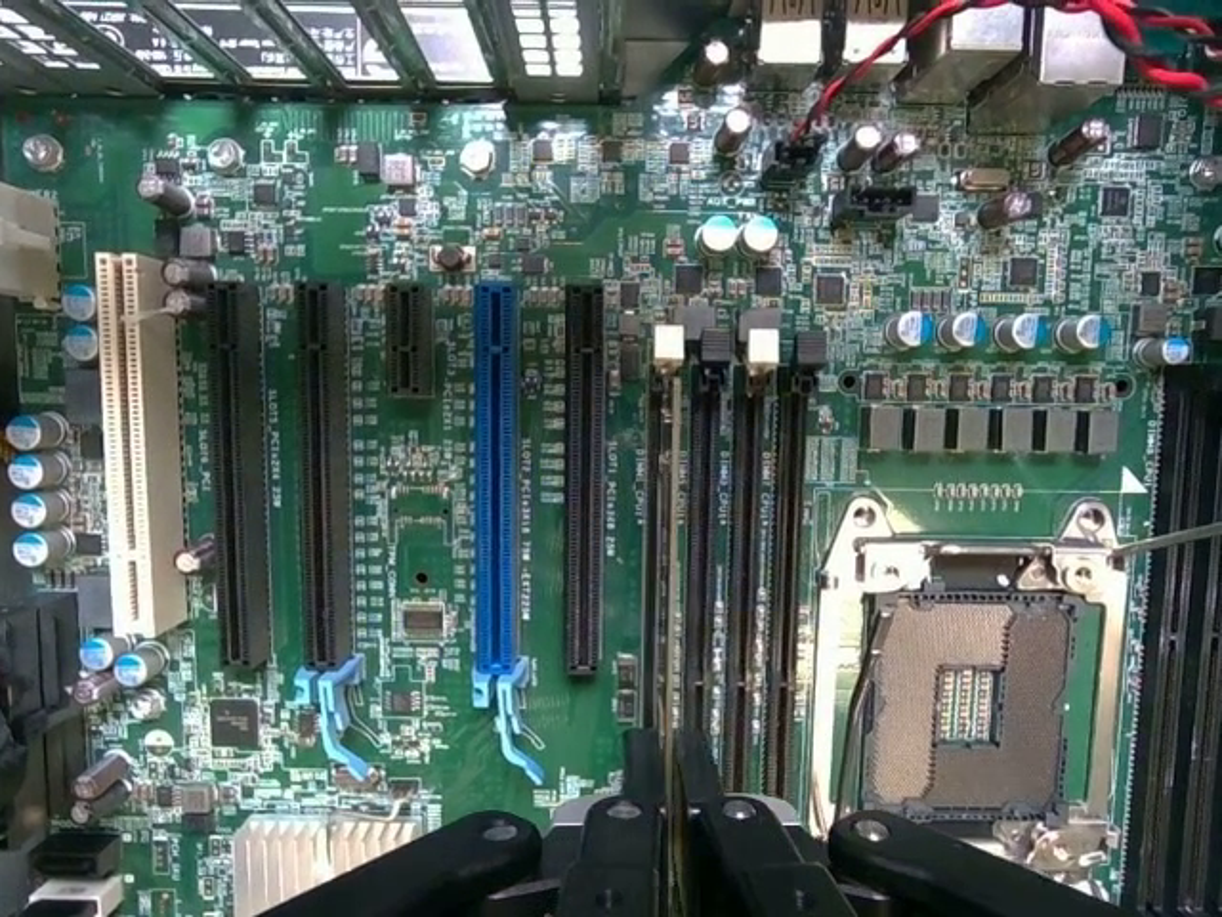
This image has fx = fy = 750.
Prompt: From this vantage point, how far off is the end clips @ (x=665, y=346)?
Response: 161 mm.

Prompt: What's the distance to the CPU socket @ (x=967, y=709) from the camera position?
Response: 187 mm.

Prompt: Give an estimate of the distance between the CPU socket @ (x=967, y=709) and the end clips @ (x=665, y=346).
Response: 119 mm.

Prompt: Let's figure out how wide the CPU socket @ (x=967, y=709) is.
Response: 49 mm.

